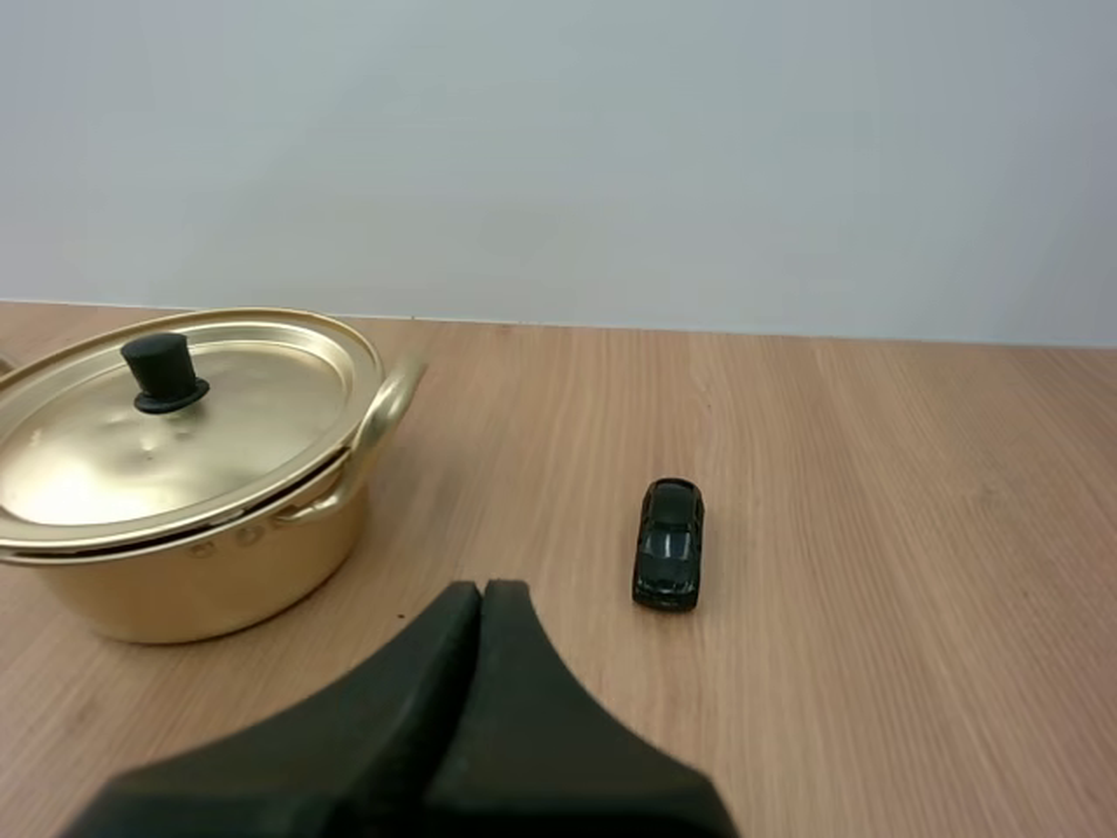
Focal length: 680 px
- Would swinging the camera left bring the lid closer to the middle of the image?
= yes
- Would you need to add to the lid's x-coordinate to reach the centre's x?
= yes
